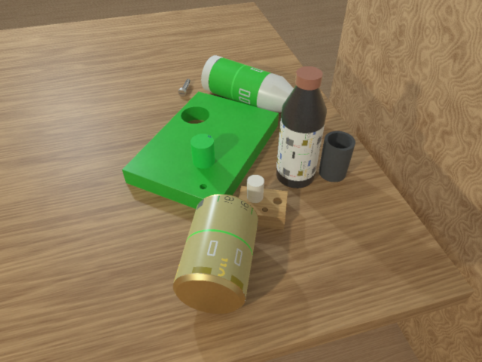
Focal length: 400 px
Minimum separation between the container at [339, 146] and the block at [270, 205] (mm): 71 millimetres
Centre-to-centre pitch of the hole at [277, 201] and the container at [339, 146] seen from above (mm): 113 millimetres
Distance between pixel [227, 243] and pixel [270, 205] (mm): 117 millimetres
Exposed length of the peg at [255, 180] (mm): 30 millimetres
